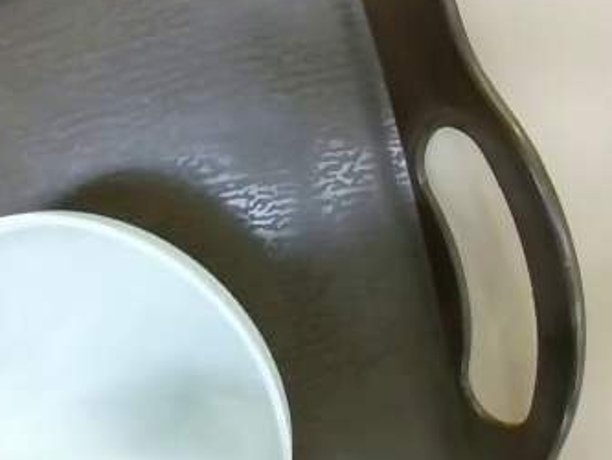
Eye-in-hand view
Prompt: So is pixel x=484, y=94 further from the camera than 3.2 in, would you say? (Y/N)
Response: Y

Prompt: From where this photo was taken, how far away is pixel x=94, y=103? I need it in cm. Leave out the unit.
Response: 18.5

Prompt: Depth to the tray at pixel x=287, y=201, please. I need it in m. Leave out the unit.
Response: 0.188

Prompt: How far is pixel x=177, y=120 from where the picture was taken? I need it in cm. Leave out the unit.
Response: 18.6

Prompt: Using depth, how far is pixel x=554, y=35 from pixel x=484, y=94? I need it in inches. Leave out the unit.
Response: 1.8

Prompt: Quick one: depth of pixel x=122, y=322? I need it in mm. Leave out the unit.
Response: 180

